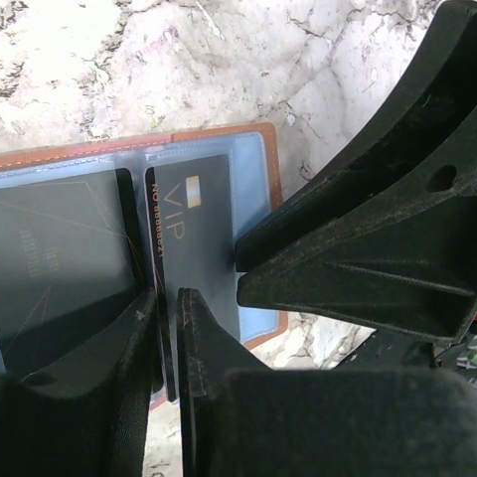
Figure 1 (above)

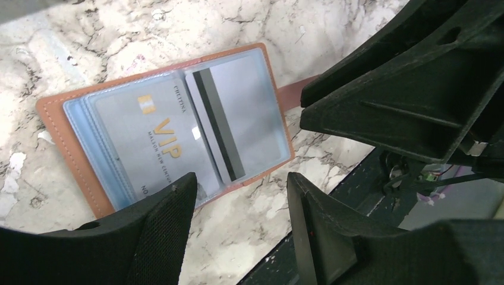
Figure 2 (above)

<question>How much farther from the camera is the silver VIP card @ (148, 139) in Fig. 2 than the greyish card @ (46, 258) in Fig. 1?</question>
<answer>31 mm</answer>
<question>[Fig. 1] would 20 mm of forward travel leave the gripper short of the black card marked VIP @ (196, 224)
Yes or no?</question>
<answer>yes</answer>
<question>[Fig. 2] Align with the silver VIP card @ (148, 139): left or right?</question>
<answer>left</answer>
